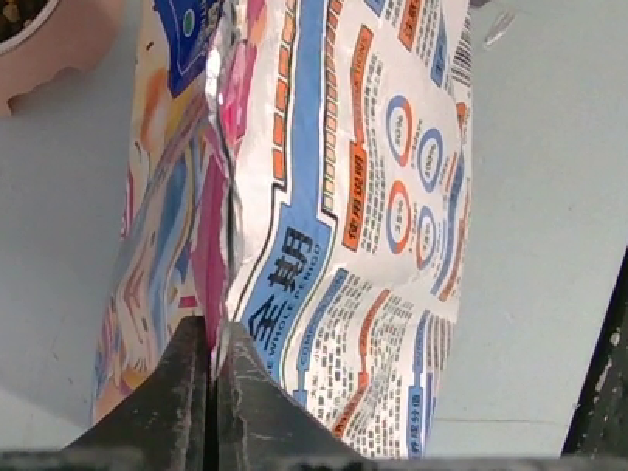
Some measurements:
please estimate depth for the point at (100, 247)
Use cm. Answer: Depth: 41.8 cm.
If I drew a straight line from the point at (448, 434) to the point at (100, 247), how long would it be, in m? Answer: Roughly 0.244 m.
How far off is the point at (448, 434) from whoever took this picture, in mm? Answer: 402 mm.
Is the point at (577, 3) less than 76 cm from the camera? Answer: yes
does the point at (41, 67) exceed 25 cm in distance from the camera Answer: yes
